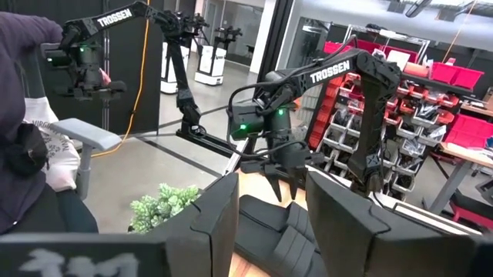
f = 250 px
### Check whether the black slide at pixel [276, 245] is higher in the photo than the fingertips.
no

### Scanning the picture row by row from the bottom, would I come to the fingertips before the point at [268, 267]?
no

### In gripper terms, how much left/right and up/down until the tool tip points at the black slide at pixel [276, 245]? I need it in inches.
1.8 right, 12.4 down

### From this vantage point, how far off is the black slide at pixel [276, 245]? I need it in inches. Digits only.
19.5

